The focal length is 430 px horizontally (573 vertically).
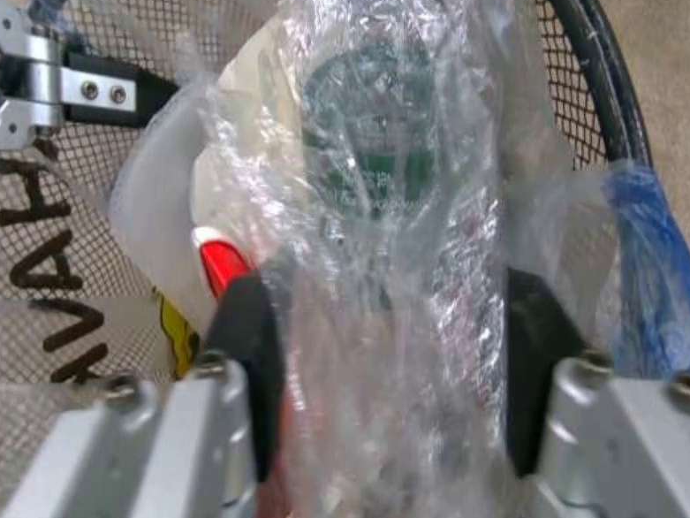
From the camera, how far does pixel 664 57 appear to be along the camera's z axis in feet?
2.245

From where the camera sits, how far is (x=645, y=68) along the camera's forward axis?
674 millimetres

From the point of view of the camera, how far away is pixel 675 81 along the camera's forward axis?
0.661 m

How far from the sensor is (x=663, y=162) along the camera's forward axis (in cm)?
60.6

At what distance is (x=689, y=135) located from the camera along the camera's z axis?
624mm

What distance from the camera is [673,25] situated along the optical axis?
28.33 inches

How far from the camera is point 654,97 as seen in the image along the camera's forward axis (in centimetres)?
64.8
